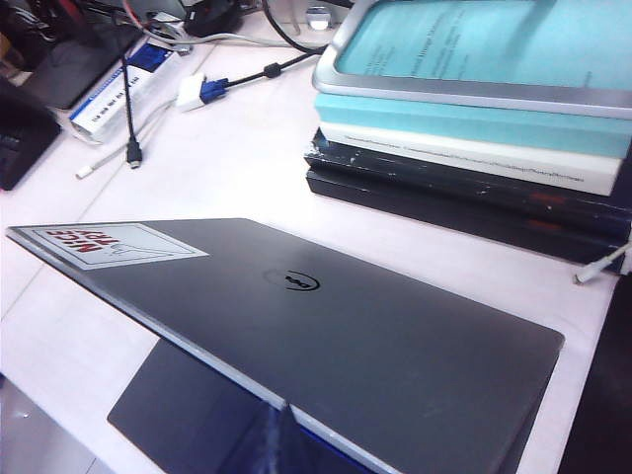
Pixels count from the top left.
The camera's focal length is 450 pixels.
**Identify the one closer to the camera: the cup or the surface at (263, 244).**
Not in frame.

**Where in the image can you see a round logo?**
(294, 281)

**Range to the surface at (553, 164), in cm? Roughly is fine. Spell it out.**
Thirty-three centimetres.

